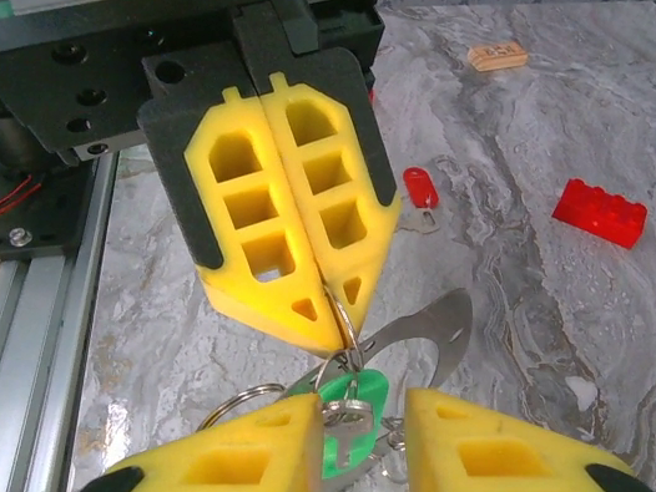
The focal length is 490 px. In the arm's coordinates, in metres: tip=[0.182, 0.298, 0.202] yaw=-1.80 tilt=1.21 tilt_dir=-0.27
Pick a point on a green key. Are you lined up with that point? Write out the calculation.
Green key: at (356, 402)
Where the gripper would land, going straight down: below the picture
Offset right in the picture ≈ -0.001 m
Offset up in the picture ≈ 0.012 m
Picture right, in the arm's axes = (cos(yaw), sin(yaw)) = (cos(-1.80), sin(-1.80)) = (-0.227, -0.974)
Picture up, in the arm's axes = (-sin(yaw), cos(yaw)) = (0.974, -0.227)
Move = offset right × picture right + offset up × picture up = -0.001 × (-0.227, -0.974) + 0.012 × (0.974, -0.227) = (0.012, -0.002) m
New position = tip + move = (0.182, 0.298) + (0.012, -0.002) = (0.194, 0.296) m
Length of the move = √(0.012² + (-0.002)²) = 0.012 m
Lined up (within 0.02 m)? 0.012 < 0.02, so yes
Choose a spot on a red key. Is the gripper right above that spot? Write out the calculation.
Red key: at (420, 189)
Where the gripper would land, going straight down: below the picture
Offset right in the picture ≈ 0.067 m
Offset up in the picture ≈ 0.261 m
Picture right, in the arm's axes = (cos(yaw), sin(yaw)) = (cos(-1.80), sin(-1.80)) = (-0.227, -0.974)
Picture up, in the arm's axes = (-sin(yaw), cos(yaw)) = (0.974, -0.227)
Move = offset right × picture right + offset up × picture up = 0.067 × (-0.227, -0.974) + 0.261 × (0.974, -0.227) = (0.239, -0.125) m
New position = tip + move = (0.182, 0.298) + (0.239, -0.125) = (0.421, 0.173) m
Length of the move = √(0.239² + (-0.125)²) = 0.270 m
Lined up (within 0.02 m)? 0.270 ≥ 0.02, so no
